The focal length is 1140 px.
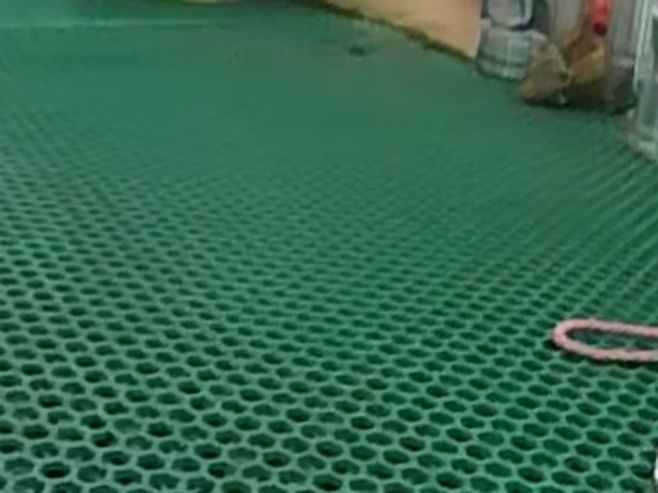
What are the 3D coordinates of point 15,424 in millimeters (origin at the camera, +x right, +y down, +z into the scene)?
(-109, 62, 394)

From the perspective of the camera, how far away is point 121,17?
1004 millimetres

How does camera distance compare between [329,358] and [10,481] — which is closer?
[10,481]

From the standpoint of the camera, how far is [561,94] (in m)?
0.871

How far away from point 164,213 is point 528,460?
256 mm

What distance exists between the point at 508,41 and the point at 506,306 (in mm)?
458

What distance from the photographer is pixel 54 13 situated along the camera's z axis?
0.992m

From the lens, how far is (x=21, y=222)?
56.2 cm

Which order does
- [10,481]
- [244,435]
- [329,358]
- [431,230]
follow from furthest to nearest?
[431,230] > [329,358] > [244,435] > [10,481]

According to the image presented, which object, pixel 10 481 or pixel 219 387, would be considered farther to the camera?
pixel 219 387

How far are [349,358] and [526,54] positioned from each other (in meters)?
0.533

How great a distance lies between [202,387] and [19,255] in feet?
0.458

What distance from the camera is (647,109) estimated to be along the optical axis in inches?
30.70

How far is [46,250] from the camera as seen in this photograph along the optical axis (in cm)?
53.4

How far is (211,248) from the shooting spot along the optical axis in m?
0.553

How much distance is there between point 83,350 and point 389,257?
0.179 metres

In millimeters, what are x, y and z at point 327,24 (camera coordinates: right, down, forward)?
(-2, -210, 1074)

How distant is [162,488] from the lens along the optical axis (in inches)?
14.65

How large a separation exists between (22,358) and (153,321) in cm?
6.2

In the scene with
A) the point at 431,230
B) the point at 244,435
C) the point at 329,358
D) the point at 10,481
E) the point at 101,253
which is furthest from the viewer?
the point at 431,230

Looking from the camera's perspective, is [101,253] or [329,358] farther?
[101,253]

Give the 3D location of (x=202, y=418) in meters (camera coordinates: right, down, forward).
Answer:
(-0.046, 0.062, 0.413)

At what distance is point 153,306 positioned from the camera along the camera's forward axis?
1.617 feet
